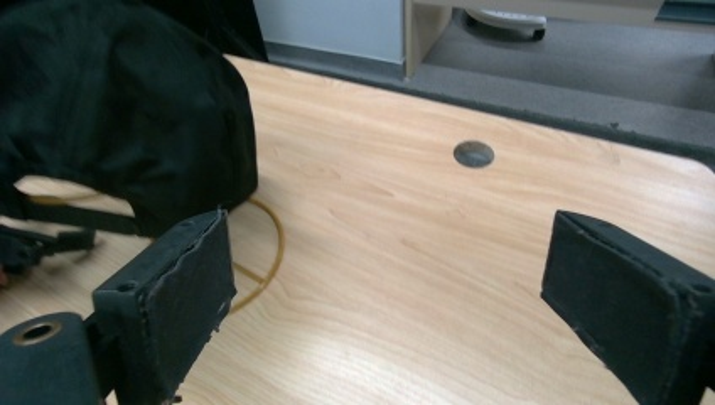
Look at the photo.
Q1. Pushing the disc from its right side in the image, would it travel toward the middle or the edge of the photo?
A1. the middle

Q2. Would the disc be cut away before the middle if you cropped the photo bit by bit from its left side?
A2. no

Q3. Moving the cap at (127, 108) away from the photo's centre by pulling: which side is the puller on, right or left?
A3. left

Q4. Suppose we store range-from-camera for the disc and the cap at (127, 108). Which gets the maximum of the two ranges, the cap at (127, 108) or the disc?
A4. the disc

